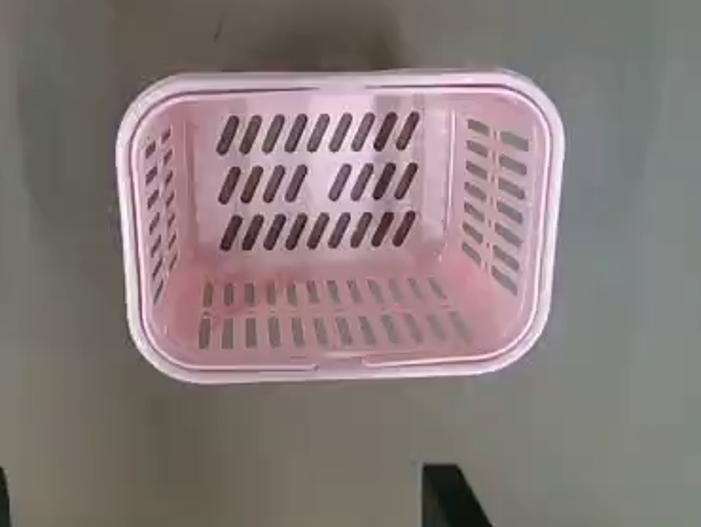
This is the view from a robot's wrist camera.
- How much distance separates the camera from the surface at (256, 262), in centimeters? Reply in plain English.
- The distance between the lens and the surface at (256, 262) is 61.9 centimeters.
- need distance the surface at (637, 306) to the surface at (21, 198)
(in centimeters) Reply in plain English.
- The distance of the surface at (637, 306) from the surface at (21, 198) is about 53.7 centimeters.
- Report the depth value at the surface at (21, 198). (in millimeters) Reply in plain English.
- The distance between the lens and the surface at (21, 198) is 575 millimeters.
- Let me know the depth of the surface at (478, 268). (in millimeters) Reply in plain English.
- Measured from the camera, the surface at (478, 268) is 585 millimeters away.
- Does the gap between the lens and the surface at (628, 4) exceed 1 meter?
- No.
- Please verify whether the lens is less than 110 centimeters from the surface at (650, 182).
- Yes.
